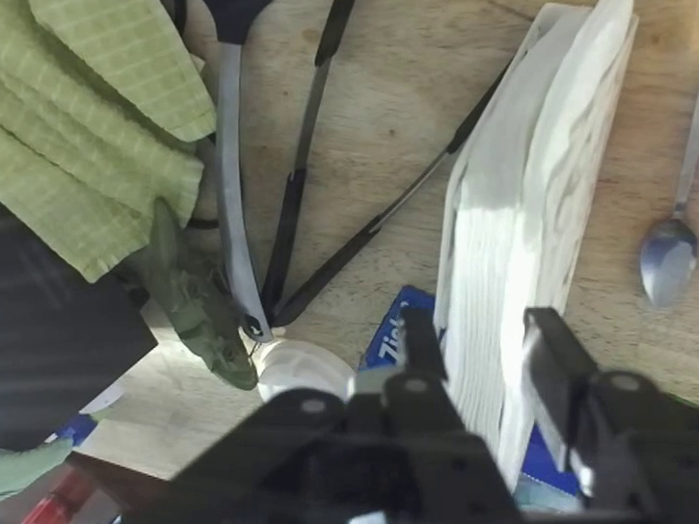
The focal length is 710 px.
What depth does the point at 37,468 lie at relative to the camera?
449mm

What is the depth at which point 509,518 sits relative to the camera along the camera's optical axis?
0.282ft

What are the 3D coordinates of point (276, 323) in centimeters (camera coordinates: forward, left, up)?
(50.8, 5.3, -4.4)

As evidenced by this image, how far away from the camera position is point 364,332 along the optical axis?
49.6 centimetres

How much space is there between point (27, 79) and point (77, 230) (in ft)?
0.404

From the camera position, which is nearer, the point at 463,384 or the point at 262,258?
the point at 463,384

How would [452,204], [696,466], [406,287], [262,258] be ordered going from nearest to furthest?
[696,466] < [452,204] < [406,287] < [262,258]

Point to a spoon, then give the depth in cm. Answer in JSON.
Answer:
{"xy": [669, 252], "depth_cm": 35.1}

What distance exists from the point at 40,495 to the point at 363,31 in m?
1.314

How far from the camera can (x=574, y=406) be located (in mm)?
139

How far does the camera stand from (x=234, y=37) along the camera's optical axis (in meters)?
0.384

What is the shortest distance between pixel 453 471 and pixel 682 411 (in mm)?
50

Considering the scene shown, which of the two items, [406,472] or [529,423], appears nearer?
[406,472]

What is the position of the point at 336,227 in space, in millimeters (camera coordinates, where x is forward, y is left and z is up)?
(450, 9, 22)

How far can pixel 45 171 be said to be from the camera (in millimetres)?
442

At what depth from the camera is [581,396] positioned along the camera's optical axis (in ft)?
0.444

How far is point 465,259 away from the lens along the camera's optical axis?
0.201m

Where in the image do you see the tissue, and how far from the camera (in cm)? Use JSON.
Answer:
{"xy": [499, 240], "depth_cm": 19.2}

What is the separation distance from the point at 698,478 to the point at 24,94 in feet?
1.330
